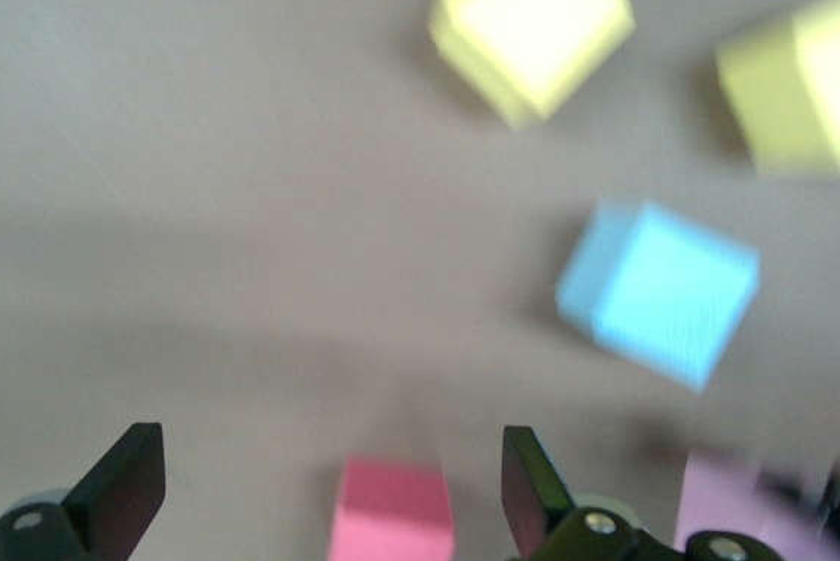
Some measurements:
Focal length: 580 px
1. which way should the gripper go, right or left, to line up with the hot pink block @ (391, 531)?
right
2. keeping the gripper still, which horizontal direction in the frame should the light blue foam cube @ (656, 286) go to line up with it?
left
3. Does the hot pink block @ (391, 531) need to move down or up in the image so that it reaches the light blue foam cube @ (656, 286)?
up
